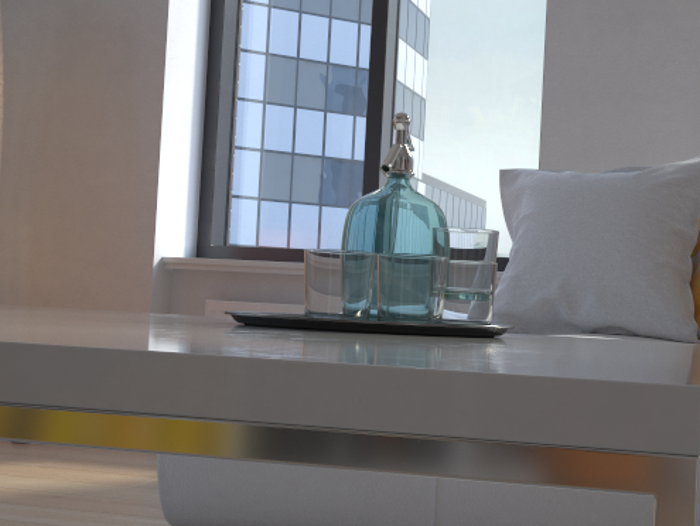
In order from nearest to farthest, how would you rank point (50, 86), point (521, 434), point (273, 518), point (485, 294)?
1. point (521, 434)
2. point (485, 294)
3. point (273, 518)
4. point (50, 86)

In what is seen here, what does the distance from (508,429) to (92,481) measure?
2.69m

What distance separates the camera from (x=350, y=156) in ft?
15.1

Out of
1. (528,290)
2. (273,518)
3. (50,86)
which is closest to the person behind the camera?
(273,518)

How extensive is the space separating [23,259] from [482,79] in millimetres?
1734

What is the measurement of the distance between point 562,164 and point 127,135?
150cm

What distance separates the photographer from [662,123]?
150 inches

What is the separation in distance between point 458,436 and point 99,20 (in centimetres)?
401

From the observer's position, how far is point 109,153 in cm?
436

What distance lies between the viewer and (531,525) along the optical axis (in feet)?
6.72

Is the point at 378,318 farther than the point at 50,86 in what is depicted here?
No

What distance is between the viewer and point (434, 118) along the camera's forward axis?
451 centimetres

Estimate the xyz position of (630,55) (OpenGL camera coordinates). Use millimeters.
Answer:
(870, 644, -3851)

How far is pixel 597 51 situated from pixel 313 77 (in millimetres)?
1191

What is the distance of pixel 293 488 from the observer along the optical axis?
85.4 inches

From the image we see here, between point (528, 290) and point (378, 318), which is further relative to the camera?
point (528, 290)

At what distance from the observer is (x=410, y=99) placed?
4538 millimetres

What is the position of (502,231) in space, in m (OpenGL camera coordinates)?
(0.54, 0.11, -4.41)

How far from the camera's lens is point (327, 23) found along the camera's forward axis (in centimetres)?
465

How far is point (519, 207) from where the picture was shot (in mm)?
2945

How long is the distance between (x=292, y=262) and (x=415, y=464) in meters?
3.90

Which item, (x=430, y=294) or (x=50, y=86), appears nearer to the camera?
(x=430, y=294)

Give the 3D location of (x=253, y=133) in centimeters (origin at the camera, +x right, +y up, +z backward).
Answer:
(-36, 48, -472)
